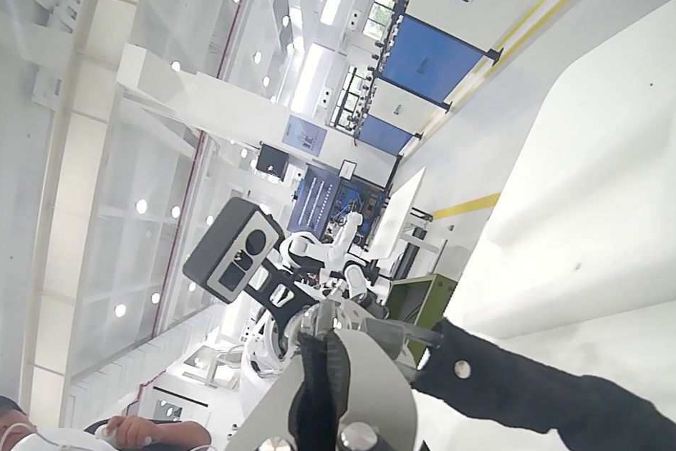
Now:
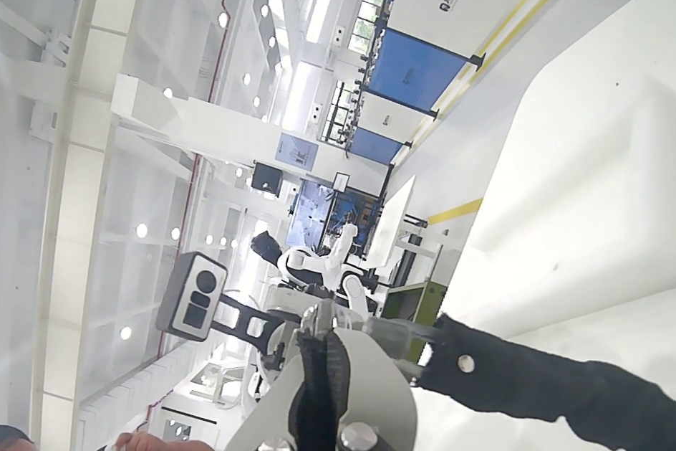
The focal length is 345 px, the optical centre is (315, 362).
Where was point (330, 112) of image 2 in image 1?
[340, 98]
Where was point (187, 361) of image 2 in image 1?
[182, 342]
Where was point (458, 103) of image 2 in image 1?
[471, 97]
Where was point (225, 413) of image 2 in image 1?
[217, 396]
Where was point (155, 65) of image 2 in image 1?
[164, 37]
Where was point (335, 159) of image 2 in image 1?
[343, 146]
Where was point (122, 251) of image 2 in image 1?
[120, 226]
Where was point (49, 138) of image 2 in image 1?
[52, 106]
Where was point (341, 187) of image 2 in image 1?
[347, 175]
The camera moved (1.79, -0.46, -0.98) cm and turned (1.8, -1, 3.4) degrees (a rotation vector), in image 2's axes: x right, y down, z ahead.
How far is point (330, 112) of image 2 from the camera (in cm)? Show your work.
Same point in image 1: (340, 98)
Lens distortion: too large to triangulate
Depth ≈ 556.9 cm
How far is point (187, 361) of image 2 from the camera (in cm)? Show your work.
Same point in image 1: (182, 342)
Lens distortion: small
Without the rotation = (182, 342) rotated by (-1.8, 1, -3.4) degrees = (188, 361)
Disparity in x = 188 − 187 = 1 px, too small to triangulate
Depth ≈ 592.8 cm
